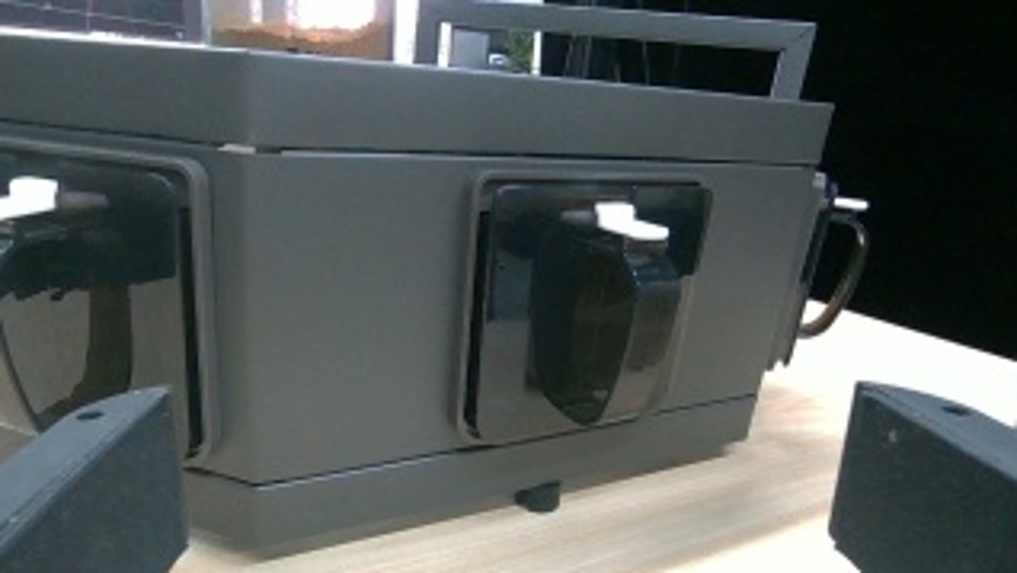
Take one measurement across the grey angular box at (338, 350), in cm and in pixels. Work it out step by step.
Real span ≈ 14.1 cm
Edges: (330, 539), (352, 63)
Span in pixels = √((352 - 330)² + (539 - 63)²) = 477 px
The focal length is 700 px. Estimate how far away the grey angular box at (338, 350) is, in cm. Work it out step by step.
Depth = focal length × real span / span in pixels = 700 × 14.1 / 477 = 20.7 cm
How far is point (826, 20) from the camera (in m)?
1.160
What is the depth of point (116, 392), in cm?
20.7
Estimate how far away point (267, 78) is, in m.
0.163
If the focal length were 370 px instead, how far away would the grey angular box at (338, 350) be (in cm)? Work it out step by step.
Depth = focal length × real span / span in pixels = 370 × 14.1 / 477 = 10.9 cm
